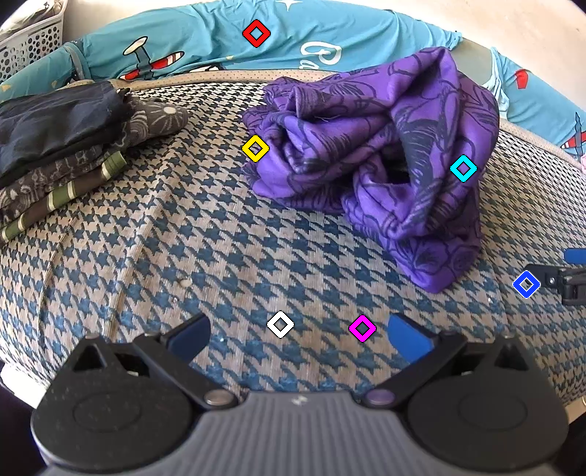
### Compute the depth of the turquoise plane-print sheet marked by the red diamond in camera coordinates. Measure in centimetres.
38.9cm

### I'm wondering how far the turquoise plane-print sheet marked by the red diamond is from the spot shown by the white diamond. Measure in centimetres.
51.4cm

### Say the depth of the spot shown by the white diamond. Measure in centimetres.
17.9cm

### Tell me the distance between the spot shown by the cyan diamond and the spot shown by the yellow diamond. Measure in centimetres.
23.0cm

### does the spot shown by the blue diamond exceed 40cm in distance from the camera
nope

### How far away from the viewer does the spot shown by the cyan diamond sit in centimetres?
14.6cm

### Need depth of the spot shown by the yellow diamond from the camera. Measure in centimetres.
30.2cm

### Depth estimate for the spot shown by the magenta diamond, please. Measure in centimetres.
18.0cm

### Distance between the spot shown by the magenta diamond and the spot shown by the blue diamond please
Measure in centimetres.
19.6cm

